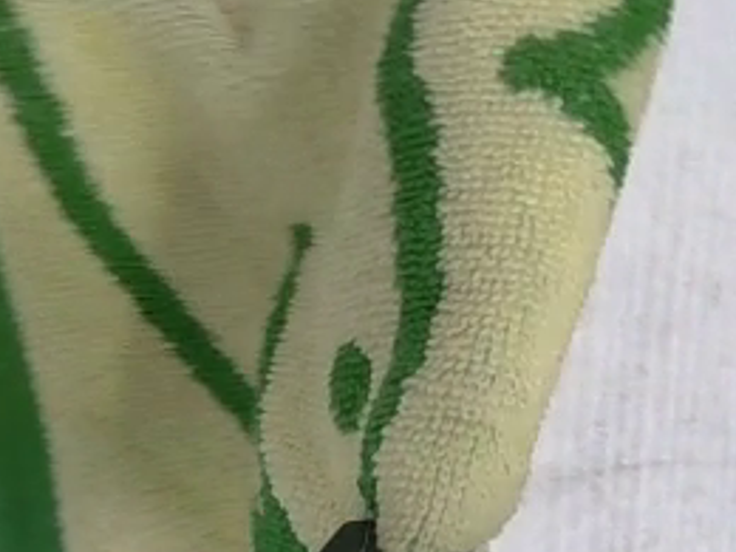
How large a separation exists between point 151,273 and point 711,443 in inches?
5.46

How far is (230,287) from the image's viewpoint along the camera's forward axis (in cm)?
19.4

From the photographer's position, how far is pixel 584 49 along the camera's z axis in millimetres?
129

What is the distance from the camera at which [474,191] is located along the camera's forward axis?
0.132 meters

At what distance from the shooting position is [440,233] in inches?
5.29

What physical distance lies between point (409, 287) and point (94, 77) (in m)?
0.081

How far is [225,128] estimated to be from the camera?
0.621 feet

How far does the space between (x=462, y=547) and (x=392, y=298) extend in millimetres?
32

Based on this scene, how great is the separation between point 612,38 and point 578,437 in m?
0.133

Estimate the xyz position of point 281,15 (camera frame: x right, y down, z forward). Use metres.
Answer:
(-0.013, -0.040, 0.180)

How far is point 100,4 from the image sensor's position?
19.3 cm

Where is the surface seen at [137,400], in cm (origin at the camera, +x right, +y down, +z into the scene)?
(-4.0, 2.2, 19.5)

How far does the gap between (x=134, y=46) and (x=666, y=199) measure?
121 mm

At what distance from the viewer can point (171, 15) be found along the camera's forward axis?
19.1 cm

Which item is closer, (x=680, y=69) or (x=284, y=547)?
(x=284, y=547)

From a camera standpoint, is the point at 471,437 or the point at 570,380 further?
the point at 570,380

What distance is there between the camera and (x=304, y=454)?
155mm

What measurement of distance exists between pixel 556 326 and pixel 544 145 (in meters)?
0.021

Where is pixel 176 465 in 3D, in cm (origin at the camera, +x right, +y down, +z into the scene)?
(-3.3, 3.3, 19.5)

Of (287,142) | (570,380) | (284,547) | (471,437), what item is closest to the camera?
(471,437)

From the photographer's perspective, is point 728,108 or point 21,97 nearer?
point 21,97

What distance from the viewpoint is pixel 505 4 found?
130 millimetres

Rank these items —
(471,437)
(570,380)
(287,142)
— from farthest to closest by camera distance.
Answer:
(570,380)
(287,142)
(471,437)
